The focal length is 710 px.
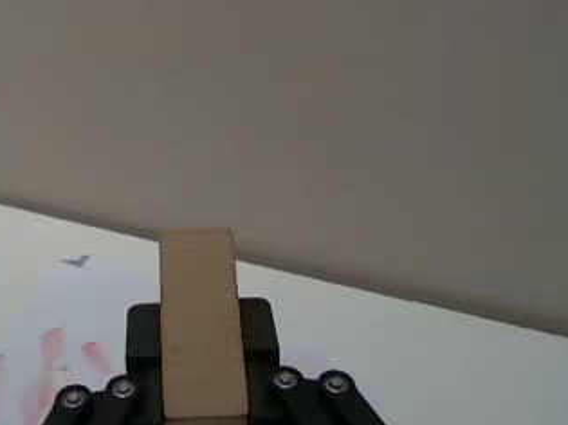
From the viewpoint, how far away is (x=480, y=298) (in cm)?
42.5

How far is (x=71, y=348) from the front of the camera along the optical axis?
0.403 metres

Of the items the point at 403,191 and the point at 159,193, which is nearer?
the point at 403,191

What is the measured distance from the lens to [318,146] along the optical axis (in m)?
0.393

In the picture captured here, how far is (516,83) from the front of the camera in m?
0.336

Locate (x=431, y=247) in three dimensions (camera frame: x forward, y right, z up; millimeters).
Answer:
(414, 80, -19)

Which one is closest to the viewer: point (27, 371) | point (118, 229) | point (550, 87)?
point (550, 87)

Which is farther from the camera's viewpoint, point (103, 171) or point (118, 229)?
point (118, 229)

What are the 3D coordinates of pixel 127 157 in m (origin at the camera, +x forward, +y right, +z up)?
(0.445, -0.100, 0.035)

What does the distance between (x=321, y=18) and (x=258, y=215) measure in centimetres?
14.0

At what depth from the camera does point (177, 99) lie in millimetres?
403

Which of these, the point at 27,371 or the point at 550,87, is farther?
the point at 27,371

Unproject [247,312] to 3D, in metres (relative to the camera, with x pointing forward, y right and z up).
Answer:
(0.162, -0.008, -0.022)

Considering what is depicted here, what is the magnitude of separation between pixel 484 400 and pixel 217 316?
26.1 centimetres

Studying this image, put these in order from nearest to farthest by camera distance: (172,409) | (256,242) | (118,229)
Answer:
(172,409) → (256,242) → (118,229)

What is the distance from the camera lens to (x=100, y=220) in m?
0.490

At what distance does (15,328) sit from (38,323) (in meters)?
0.014

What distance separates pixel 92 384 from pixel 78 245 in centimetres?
11.4

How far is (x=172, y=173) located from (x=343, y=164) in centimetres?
11.1

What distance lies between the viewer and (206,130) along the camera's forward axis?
41.0 centimetres

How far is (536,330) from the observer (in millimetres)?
419

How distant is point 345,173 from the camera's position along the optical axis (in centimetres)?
39.9

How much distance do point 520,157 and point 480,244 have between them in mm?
61
